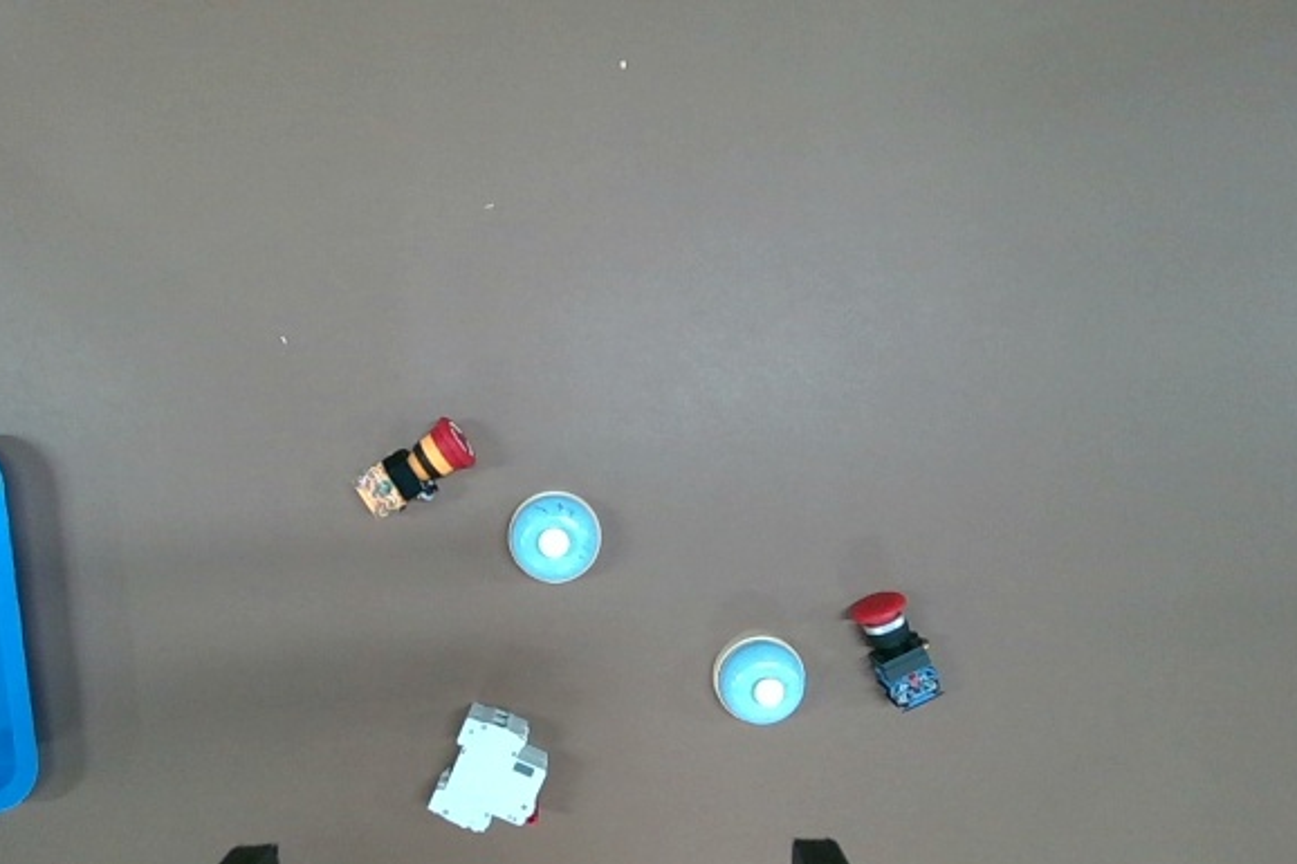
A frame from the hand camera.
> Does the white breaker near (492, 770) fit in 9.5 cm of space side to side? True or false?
true
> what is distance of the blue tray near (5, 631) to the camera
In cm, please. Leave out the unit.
57.9
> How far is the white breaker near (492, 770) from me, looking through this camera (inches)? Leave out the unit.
23.4
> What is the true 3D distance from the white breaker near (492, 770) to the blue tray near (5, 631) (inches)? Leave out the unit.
13.4
